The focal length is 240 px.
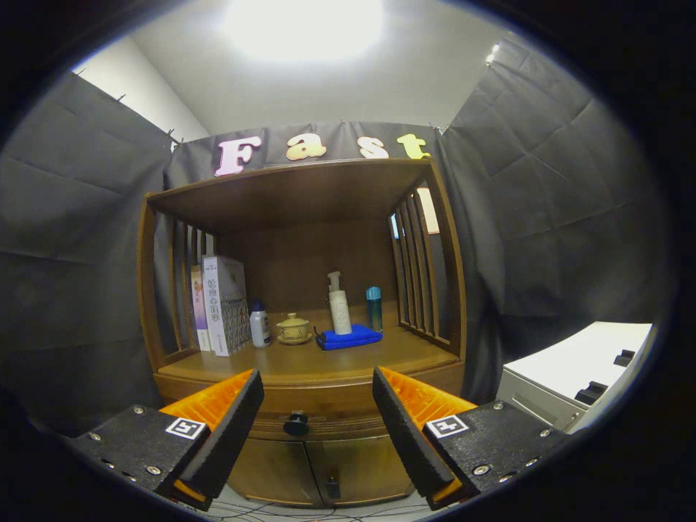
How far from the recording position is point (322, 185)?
0.440m

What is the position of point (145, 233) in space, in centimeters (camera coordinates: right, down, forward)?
(-36.1, -6.3, 31.1)

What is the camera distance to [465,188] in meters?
1.137

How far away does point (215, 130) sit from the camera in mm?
2070

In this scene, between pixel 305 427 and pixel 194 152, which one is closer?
pixel 305 427

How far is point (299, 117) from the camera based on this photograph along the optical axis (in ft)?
6.788

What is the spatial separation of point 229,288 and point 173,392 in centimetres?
29.8

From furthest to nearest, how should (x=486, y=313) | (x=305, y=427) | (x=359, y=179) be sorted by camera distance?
(x=486, y=313) → (x=359, y=179) → (x=305, y=427)

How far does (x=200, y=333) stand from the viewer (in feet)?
1.480

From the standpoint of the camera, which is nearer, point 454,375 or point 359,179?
point 454,375

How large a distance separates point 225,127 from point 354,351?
292.6cm

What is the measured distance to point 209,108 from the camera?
1.694 meters

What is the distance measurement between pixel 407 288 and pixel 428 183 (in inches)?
12.03

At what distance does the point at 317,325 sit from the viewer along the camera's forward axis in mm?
646

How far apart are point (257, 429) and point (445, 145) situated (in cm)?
171.2

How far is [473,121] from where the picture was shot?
987mm

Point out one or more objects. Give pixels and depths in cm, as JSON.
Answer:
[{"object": "cup", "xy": [293, 328], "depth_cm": 52.1}, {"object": "countertop", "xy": [309, 362], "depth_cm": 39.8}, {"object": "drawer knob", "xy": [296, 423], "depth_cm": 25.7}]

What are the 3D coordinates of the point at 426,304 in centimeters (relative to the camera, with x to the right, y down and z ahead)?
(16.7, 10.1, 47.3)
